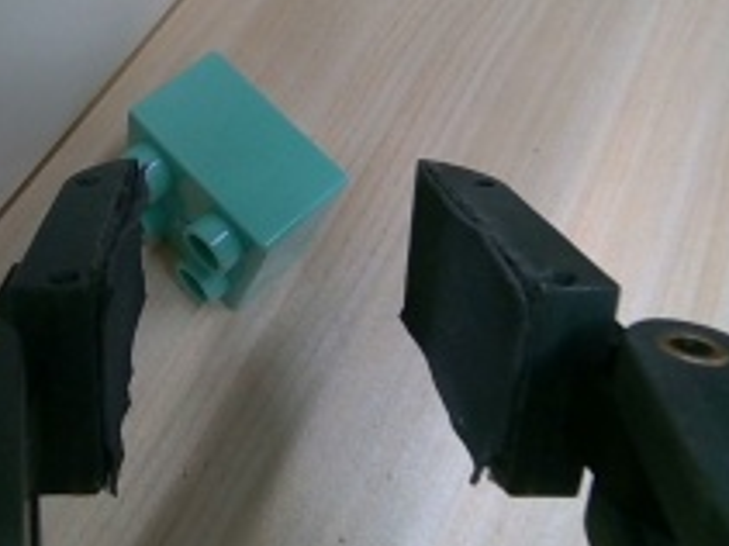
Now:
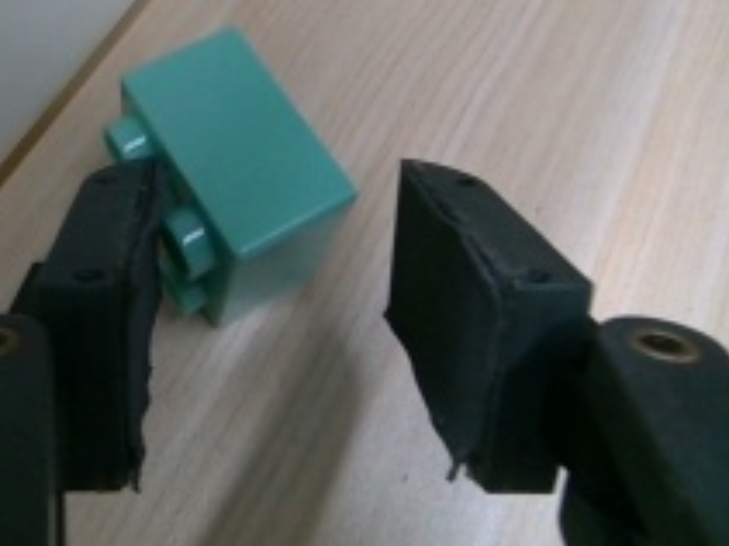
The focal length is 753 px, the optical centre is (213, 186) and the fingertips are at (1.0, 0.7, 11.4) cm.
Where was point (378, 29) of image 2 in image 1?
out of view
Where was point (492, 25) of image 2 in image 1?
out of view
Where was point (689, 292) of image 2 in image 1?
[657, 220]
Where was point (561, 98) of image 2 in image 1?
[557, 62]
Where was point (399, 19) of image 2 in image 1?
out of view
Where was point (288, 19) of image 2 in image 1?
out of view
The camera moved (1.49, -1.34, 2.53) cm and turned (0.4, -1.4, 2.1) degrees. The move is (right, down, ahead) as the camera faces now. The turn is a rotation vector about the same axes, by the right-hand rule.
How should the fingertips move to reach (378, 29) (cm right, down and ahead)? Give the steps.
In image 1: out of view, so can't triangulate
Estimated depth ≈ 15.1 cm
Right of the camera = (x − centre x) × depth ÷ focal length = (378 − 213) × 15.1 ÷ 753 = 3.3 cm
Down from the camera = (y − centre y) × depth ÷ focal length = (29 − 186) × 15.1 ÷ 753 = -3.1 cm
From the fingertips = (right, down, depth) − fingertips = (3.3, -3.1, 15.1) − (1.0, 0.7, 11.4) = (2.3, -3.8, 3.7) cm
Between the fingers? no
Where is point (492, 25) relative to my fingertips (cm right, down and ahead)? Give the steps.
In image 1: out of view, so can't triangulate
Estimated depth ≈ 15.4 cm
Right of the camera = (x − centre x) × depth ÷ focal length = (492 − 213) × 15.4 ÷ 753 = 5.7 cm
Down from the camera = (y − centre y) × depth ÷ focal length = (25 − 186) × 15.4 ÷ 753 = -3.3 cm
From the fingertips = (right, down, depth) − fingertips = (5.7, -3.3, 15.4) − (1.0, 0.7, 11.4) = (4.7, -4.0, 4.0) cm
Between the fingers? no
